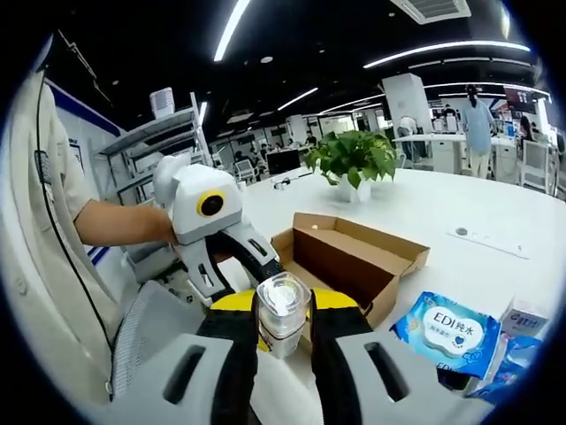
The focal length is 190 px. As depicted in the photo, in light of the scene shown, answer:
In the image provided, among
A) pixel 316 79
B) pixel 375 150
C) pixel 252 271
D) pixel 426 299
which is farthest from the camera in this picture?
pixel 316 79

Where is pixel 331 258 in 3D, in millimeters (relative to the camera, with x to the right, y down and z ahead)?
(93, 99, 353)

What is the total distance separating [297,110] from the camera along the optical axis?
546.2 cm

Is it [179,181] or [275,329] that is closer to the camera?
[275,329]

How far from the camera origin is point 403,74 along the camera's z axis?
3.434 metres

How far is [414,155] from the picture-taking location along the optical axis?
3.556 metres

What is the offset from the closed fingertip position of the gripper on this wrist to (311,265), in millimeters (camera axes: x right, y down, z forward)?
(53, 77, 295)

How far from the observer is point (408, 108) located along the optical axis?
12.690ft

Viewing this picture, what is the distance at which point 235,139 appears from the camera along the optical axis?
569.1cm

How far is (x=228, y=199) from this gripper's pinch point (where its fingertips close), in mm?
99

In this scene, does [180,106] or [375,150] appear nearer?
[375,150]

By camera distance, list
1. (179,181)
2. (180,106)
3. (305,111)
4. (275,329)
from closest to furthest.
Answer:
(275,329) → (179,181) → (180,106) → (305,111)

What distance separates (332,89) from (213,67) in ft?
12.637

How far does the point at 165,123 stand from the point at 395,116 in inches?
222.62

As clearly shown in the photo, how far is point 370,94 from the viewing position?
4.749m

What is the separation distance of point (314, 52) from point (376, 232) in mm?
3594

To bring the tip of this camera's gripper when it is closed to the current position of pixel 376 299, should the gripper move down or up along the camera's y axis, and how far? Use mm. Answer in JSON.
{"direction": "down", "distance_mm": 59}

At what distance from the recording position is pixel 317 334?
0.064m

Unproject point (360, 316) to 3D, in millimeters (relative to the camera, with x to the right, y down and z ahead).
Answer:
(36, 51, 72)

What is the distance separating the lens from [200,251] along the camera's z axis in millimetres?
167

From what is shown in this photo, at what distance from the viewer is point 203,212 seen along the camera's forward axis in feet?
0.505

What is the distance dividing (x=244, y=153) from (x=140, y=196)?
3.655 m

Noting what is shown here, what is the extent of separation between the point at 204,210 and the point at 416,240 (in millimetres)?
480

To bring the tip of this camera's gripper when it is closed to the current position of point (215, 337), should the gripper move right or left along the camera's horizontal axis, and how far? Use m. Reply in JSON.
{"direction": "left", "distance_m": 0.039}

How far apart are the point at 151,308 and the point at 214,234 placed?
207 mm

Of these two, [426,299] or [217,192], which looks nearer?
[217,192]

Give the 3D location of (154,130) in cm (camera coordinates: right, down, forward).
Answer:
(-172.5, -104.2, 187.3)
